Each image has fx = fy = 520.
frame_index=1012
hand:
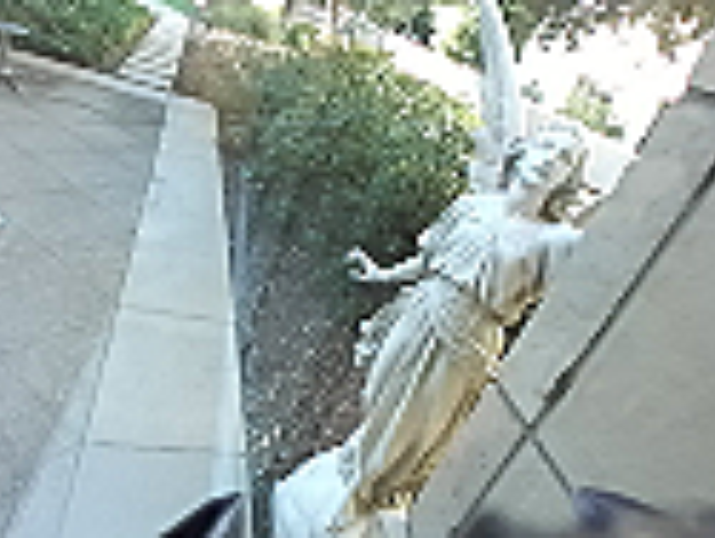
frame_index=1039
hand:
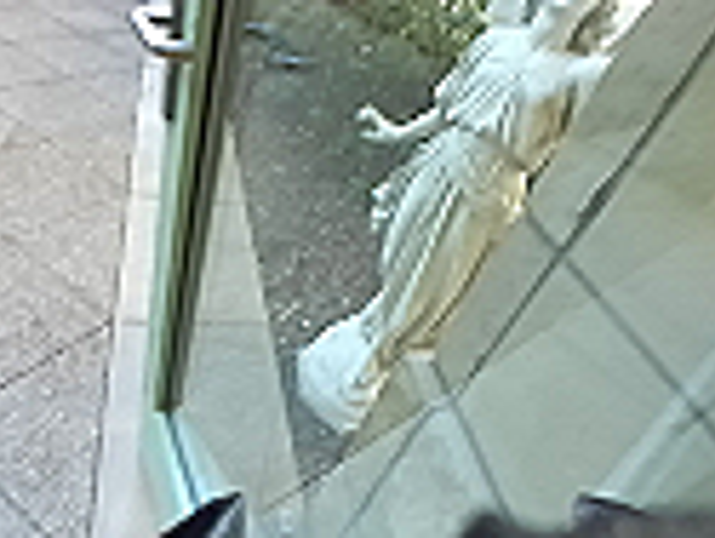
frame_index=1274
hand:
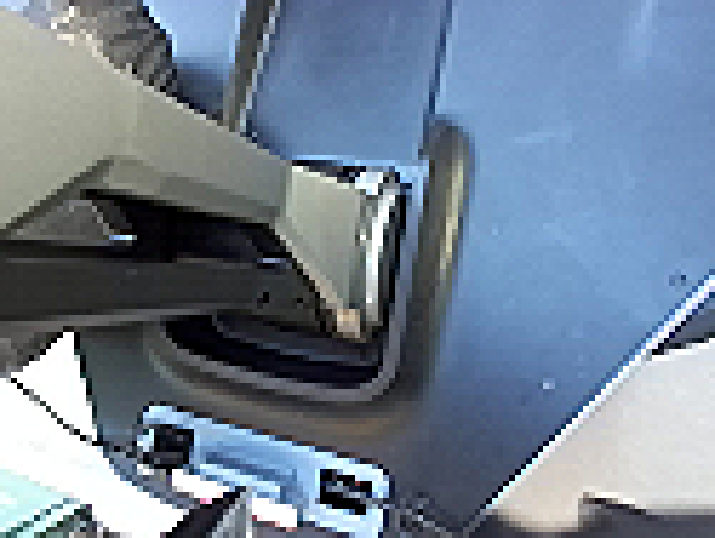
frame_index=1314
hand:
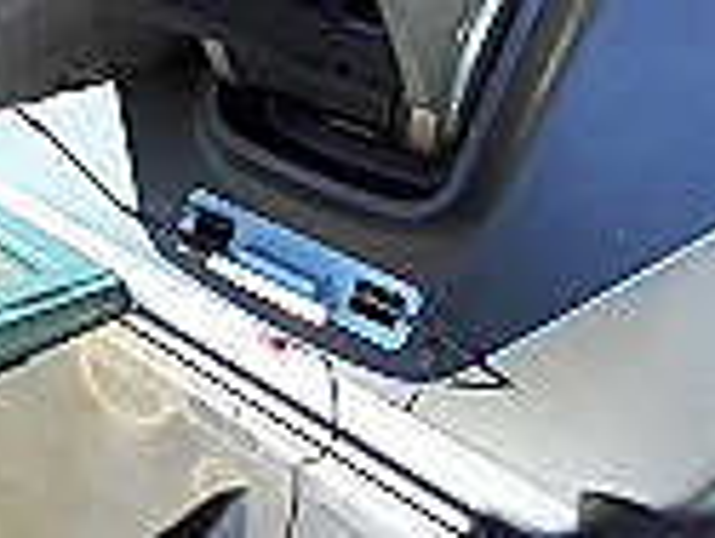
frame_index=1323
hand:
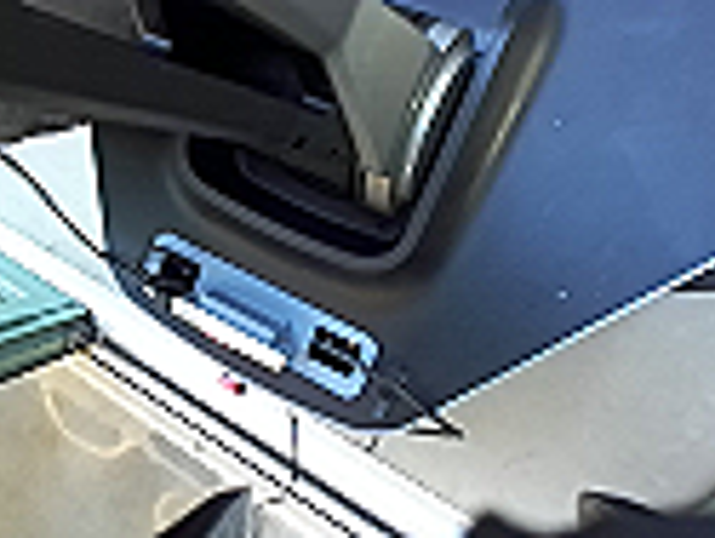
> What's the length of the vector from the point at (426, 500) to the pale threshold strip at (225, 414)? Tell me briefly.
About 1.2 feet.
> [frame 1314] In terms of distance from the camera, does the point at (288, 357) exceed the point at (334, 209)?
yep
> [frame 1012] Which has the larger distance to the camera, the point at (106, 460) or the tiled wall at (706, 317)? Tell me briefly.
The point at (106, 460) is the farther one.
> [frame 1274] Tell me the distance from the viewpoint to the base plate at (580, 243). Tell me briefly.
The depth is 1.2 feet.
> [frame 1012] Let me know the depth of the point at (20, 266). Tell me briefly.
6.0 feet from the camera.
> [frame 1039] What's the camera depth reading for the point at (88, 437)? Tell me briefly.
It's roughly 4.1 feet from the lens.
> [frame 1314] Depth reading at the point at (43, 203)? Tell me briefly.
Roughly 3.3 feet.
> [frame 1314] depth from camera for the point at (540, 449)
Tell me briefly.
About 2.2 feet from the camera.
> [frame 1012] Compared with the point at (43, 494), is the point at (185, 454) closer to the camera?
nope
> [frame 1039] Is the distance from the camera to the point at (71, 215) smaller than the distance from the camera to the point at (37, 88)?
yep
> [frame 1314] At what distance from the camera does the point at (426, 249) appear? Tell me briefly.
Close to 1.2 feet.
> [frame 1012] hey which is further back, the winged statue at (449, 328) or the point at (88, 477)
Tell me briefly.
The point at (88, 477) is farther.
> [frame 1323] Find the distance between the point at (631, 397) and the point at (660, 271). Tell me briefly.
The distance is about 1.1 feet.
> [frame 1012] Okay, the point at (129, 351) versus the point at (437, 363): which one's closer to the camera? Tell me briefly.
Pretty sure it's the point at (437, 363).
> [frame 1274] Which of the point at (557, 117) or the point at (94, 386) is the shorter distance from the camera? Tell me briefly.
The point at (557, 117) is nearer the lens.
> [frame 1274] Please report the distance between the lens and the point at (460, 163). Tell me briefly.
The depth is 1.3 feet.
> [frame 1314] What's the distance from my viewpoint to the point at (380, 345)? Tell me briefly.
Close to 1.3 feet.
